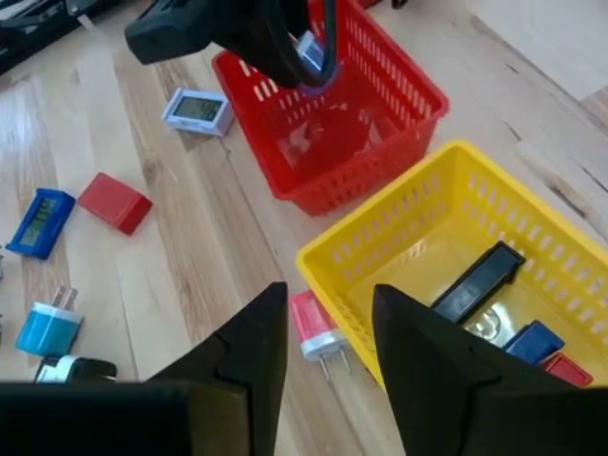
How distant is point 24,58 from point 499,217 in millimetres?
581

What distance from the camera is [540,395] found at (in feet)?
0.148

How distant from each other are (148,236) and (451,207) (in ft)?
0.762

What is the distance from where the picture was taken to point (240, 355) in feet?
0.218

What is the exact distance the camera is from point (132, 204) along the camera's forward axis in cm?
33.1

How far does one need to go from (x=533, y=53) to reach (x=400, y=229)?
179 millimetres

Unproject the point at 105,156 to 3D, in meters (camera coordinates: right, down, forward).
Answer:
(-0.191, -0.069, 0.389)

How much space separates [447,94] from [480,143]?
0.166 ft

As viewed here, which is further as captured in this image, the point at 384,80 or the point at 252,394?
the point at 384,80

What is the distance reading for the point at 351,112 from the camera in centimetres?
32.6

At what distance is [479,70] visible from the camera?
31.2cm

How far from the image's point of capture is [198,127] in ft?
1.176

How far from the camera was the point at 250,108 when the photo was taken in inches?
12.79

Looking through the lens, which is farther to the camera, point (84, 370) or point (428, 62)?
point (428, 62)

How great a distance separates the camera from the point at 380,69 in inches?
11.78

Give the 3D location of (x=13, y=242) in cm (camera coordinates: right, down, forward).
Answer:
(-25.6, 1.3, 35.2)

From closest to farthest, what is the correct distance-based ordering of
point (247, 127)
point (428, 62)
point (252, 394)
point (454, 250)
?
point (252, 394) < point (454, 250) < point (247, 127) < point (428, 62)

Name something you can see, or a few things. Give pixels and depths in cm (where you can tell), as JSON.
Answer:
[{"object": "small red-and-white plug charger", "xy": [316, 332], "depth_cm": 23.0}, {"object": "flat black bar", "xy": [474, 284], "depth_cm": 21.4}, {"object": "small blue block", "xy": [531, 341], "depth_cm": 19.4}, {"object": "yellow plastic mesh basket", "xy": [419, 241]}]
